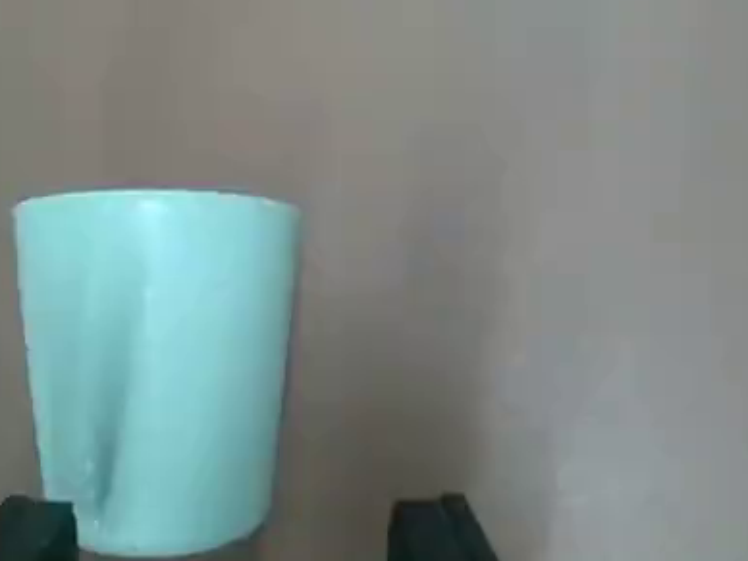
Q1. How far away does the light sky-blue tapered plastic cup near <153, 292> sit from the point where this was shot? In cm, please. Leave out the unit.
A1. 16.9

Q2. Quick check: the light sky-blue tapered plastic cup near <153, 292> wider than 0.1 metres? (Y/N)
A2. N

